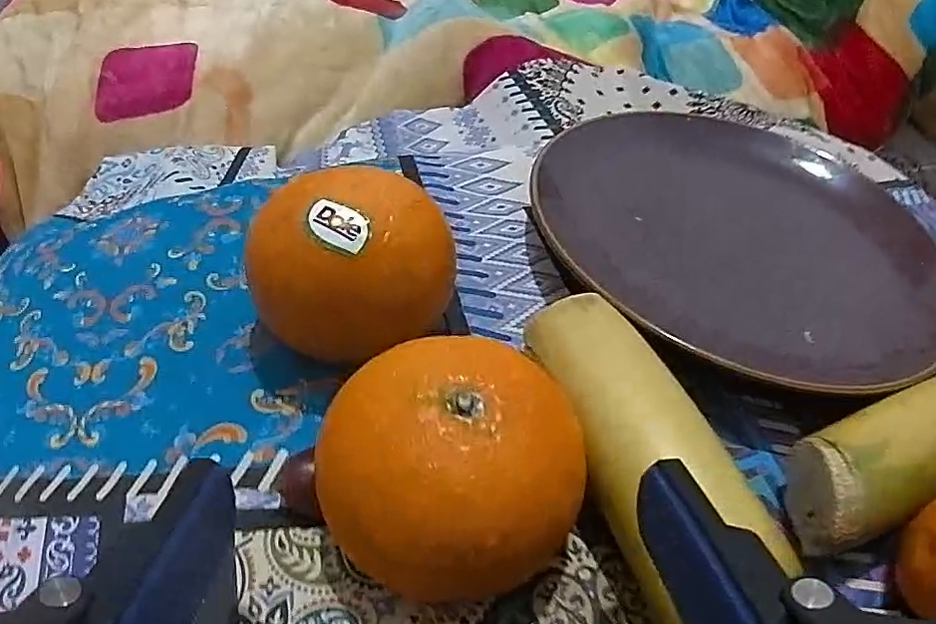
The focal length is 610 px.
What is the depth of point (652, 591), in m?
0.125
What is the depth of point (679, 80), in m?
0.536
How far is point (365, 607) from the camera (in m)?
0.136
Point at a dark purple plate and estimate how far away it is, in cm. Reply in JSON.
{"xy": [743, 244], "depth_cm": 23.8}
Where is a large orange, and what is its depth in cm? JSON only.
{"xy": [349, 258], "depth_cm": 16.7}
